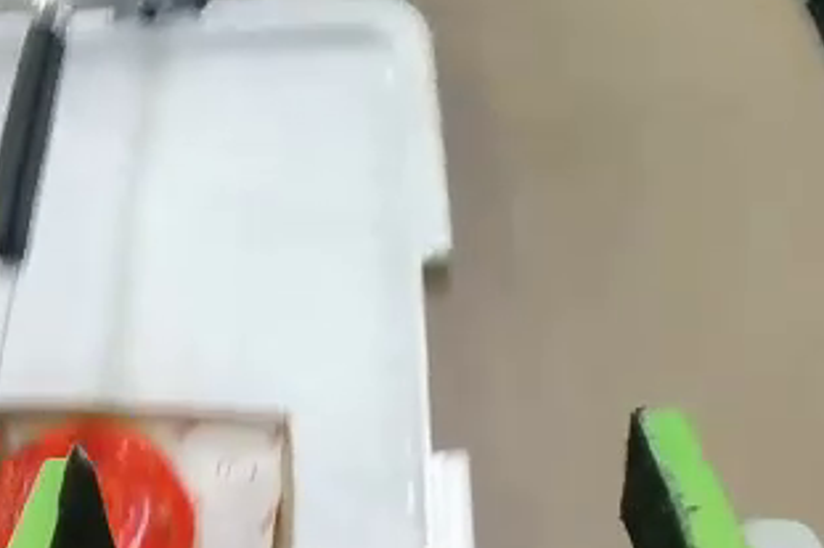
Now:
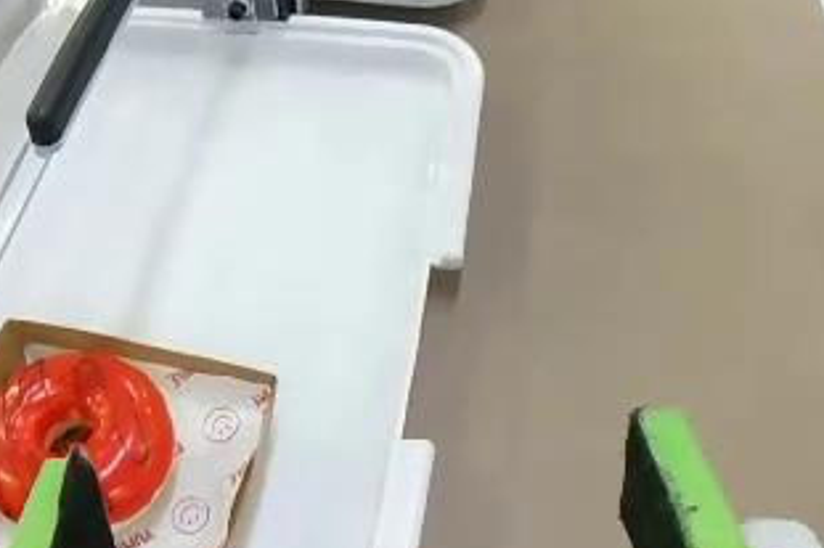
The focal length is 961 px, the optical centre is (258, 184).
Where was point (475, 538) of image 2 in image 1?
[521, 539]
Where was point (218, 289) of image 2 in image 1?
[199, 324]
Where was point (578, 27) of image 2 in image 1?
out of view
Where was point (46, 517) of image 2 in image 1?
on the gripper
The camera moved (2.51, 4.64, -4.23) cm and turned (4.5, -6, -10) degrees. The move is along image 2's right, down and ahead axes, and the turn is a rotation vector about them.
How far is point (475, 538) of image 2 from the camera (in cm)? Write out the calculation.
Match in image 1: (521, 539)
Lens distortion: too large to triangulate
Depth: about 40.4 cm
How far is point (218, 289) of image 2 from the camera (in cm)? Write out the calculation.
Match in image 1: (199, 324)
Lens distortion: small
Without the rotation = (199, 324) rotated by (-4.5, 6, 10) degrees = (269, 398)
Disparity in y = 398 - 289 = 109 px
Pixels from centre = 398 - 184 = 214 px
Depth = (focal length * move down - pixels from centre * move ahead) / disparity = (961 * 4.64 - 214 * (-4.23)) / 109 = (4459.04 - (-905.22)) / 109 = 5364.26 / 109 = 49.2 cm
